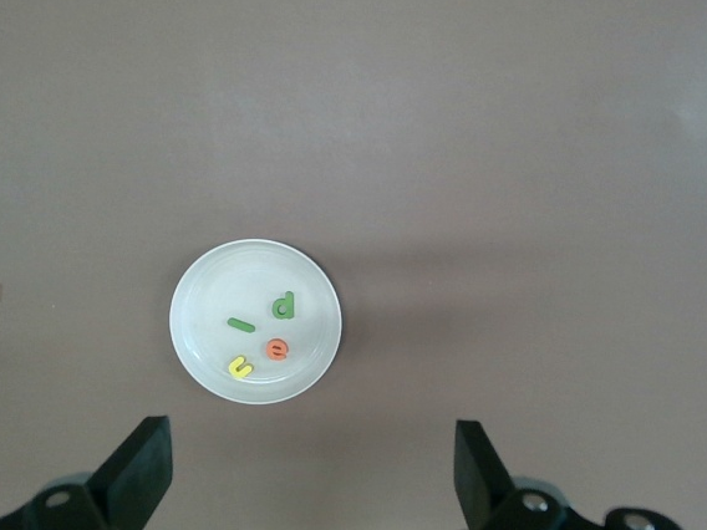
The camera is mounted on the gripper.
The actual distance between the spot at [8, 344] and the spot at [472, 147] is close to 0.605 meters.
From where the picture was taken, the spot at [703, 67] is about 0.546 meters away.
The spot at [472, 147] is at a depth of 0.554 meters.
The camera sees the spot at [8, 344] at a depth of 0.579 meters.
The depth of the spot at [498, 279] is 0.583 meters.
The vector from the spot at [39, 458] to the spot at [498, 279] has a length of 0.618 meters.
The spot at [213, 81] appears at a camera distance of 0.533 meters.
